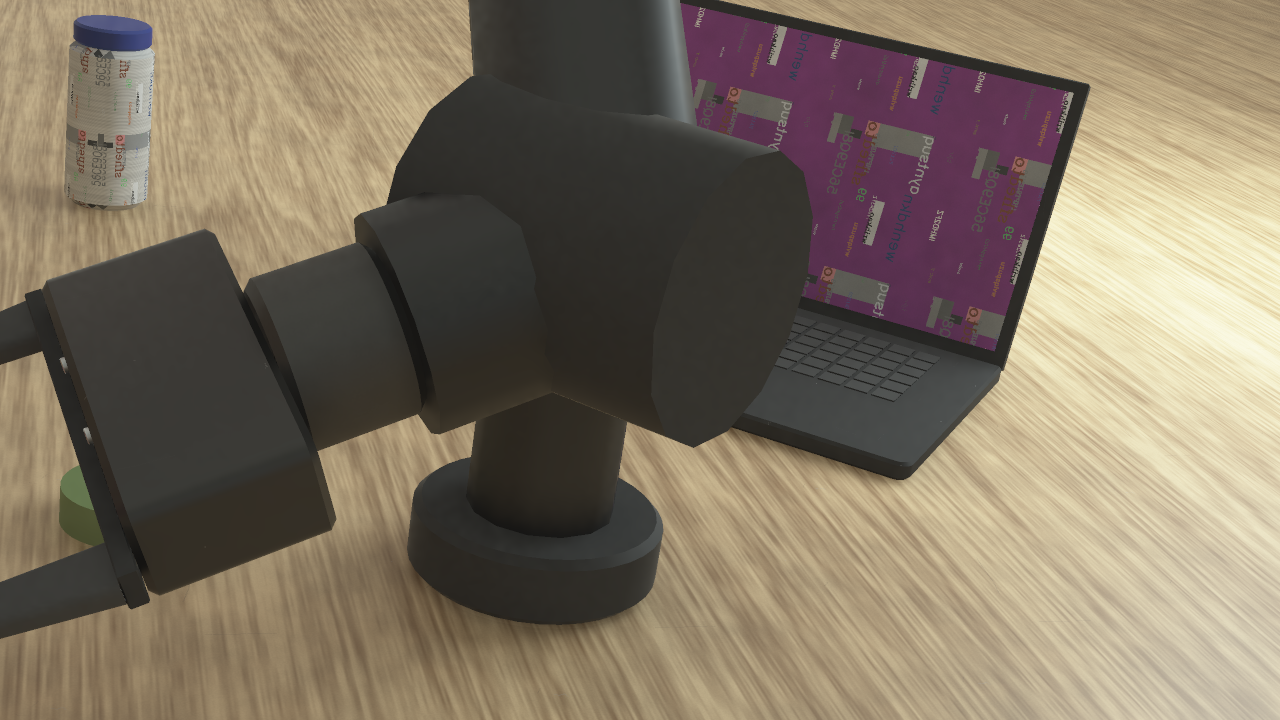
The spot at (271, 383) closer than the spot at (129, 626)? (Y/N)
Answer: Y
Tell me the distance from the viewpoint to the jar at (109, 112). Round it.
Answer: 51 in
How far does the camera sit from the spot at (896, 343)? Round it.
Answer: 50 in
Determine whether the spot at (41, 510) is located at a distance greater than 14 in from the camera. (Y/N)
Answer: Y
